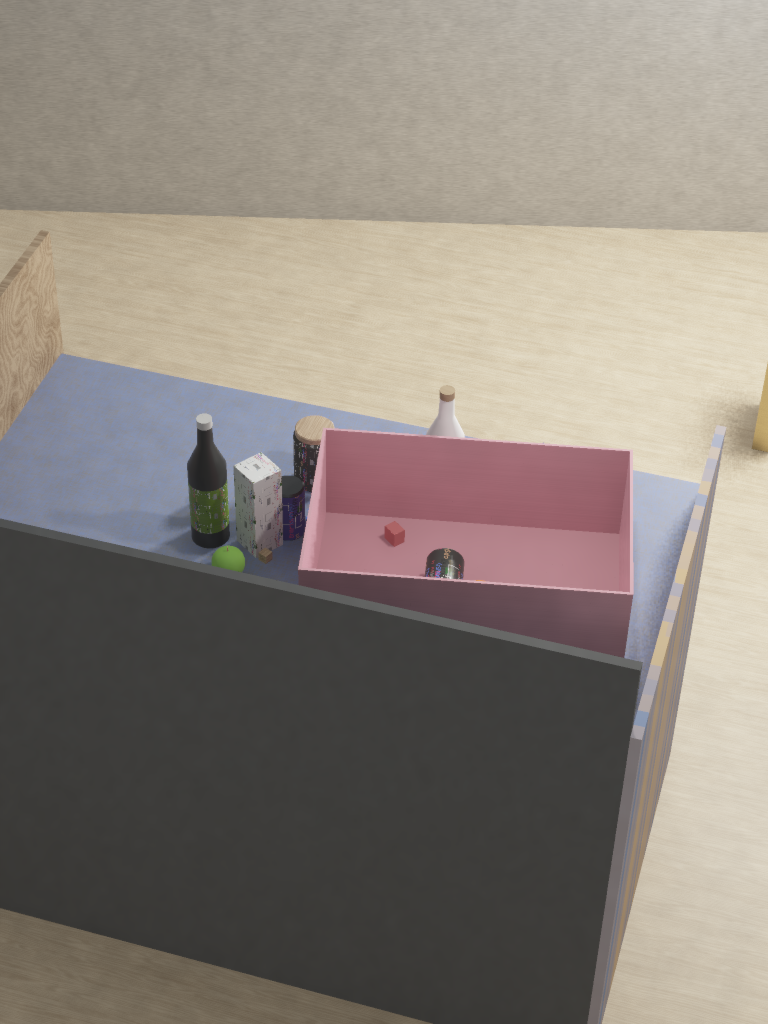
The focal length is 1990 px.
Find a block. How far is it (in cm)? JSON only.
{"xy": [394, 533], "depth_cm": 391.6}
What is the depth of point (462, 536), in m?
3.962
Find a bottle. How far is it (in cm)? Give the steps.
Pixel: (208, 489)
Edge pixels: (188, 481), (226, 480)
Apparent span = √((226 − 188)² + (481 − 480)²) = 38 px
True span ≈ 7.3 cm
Distance from the camera = focal length × true span ÷ apparent span = 1990 × 7.3 ÷ 38 = 382.3 cm
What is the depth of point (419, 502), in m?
3.968
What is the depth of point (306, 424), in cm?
399.6
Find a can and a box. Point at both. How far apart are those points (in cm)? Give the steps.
Can: pixel (293, 507), depth ≈ 388.7 cm
Box: pixel (258, 504), depth ≈ 382.1 cm
Gap in the image plane ≈ 6.4 cm
Depth gap = 388.7 − 382.1 = 6.6 cm
Distance = √(gap in the image plane² + depth gap²) = √(6.4² + 6.6²) = 9.2 cm
